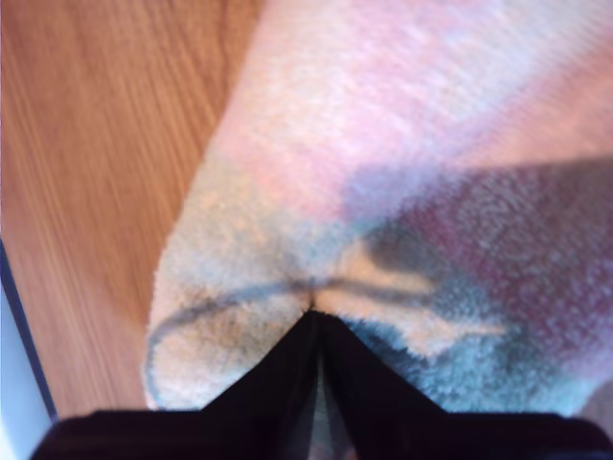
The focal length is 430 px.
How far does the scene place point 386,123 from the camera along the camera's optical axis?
12.3cm

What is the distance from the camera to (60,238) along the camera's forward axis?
15.4cm

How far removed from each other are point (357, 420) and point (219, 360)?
6.7 cm

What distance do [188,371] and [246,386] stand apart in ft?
0.20

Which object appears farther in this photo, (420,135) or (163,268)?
(163,268)

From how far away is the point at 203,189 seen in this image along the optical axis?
0.14 meters

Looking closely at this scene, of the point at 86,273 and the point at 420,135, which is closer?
the point at 420,135

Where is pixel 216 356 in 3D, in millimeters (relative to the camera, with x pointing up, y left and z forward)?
(-39, 30, 135)

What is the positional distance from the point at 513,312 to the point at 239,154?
9.1 cm

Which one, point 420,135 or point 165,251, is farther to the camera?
point 165,251

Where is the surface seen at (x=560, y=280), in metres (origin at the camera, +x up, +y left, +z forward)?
(-0.013, -0.066, 0.117)

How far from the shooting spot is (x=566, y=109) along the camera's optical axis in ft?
0.36

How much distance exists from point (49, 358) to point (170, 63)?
11.9 centimetres

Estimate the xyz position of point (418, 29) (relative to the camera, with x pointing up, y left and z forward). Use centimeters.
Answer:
(5.3, -2.7, 11.3)

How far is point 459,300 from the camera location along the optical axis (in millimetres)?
120

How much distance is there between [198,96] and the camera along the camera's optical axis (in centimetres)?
13.4

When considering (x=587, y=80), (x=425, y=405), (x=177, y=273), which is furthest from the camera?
(x=177, y=273)

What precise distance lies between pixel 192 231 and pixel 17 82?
80 mm

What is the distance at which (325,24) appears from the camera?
120mm

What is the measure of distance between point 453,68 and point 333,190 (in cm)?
4.5

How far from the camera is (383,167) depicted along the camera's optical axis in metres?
0.12

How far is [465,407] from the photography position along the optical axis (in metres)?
0.12

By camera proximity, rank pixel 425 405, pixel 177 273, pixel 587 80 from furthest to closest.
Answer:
pixel 177 273
pixel 587 80
pixel 425 405
